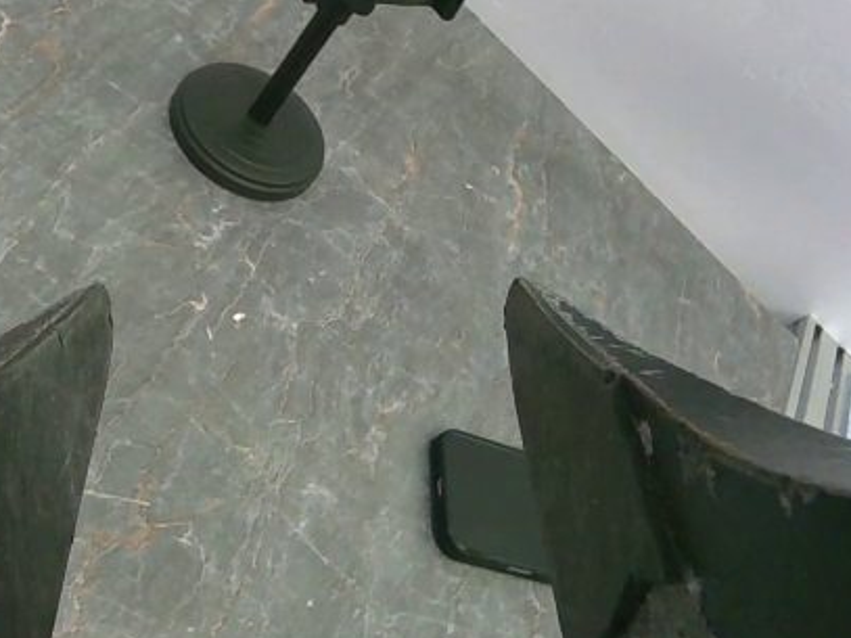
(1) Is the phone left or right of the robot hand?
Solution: Right.
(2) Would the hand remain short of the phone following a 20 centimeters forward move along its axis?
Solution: No.
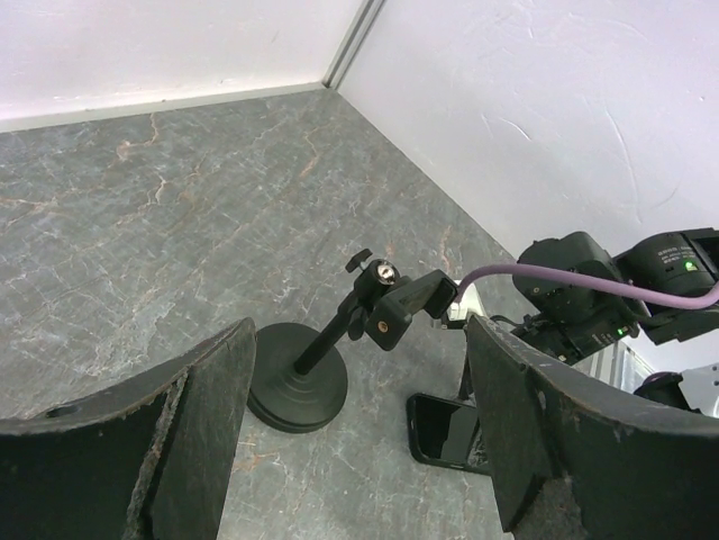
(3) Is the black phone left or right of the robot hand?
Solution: Right.
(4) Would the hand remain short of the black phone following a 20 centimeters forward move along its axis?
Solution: No.
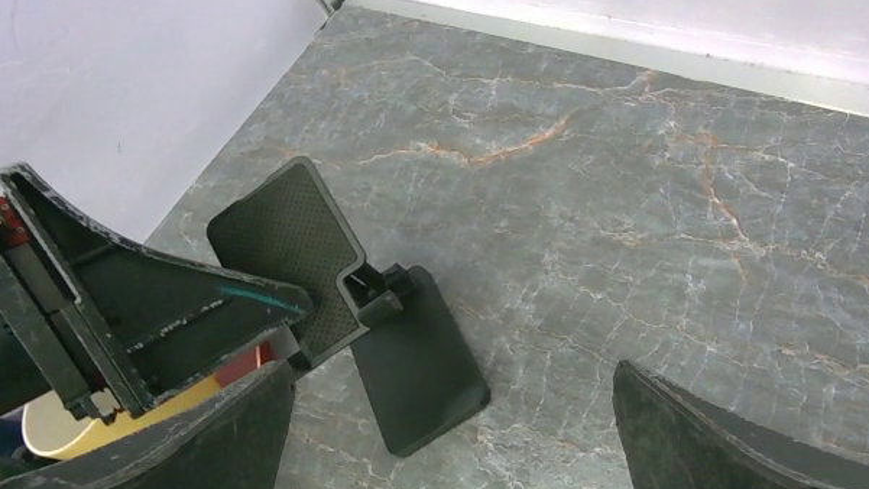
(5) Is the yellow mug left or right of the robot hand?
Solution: Left.
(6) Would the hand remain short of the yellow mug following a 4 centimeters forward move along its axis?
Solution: Yes.
